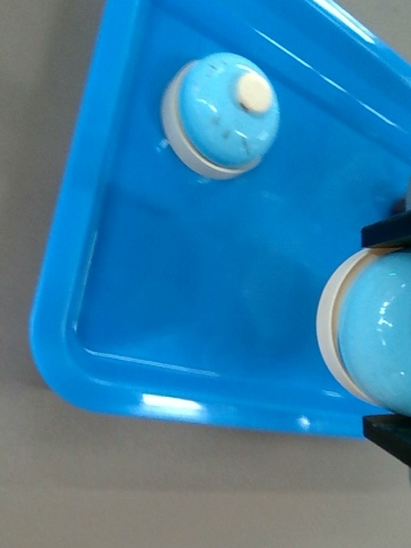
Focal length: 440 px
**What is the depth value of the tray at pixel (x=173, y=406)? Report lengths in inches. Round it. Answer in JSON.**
{"value_in": 8}

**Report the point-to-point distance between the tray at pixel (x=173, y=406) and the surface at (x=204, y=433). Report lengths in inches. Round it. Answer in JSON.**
{"value_in": 2}

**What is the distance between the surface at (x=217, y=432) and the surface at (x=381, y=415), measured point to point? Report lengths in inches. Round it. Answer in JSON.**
{"value_in": 5}

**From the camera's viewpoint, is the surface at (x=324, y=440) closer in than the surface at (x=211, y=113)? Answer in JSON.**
{"value": false}

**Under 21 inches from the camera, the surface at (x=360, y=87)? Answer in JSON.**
{"value": true}

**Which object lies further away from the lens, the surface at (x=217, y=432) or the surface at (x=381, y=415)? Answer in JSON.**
{"value": "surface at (x=217, y=432)"}

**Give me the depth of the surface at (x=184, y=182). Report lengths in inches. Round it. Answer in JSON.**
{"value_in": 10}

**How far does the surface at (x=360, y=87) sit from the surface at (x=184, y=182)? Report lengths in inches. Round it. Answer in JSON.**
{"value_in": 6}

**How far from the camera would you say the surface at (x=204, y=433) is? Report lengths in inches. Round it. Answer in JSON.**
{"value_in": 9}

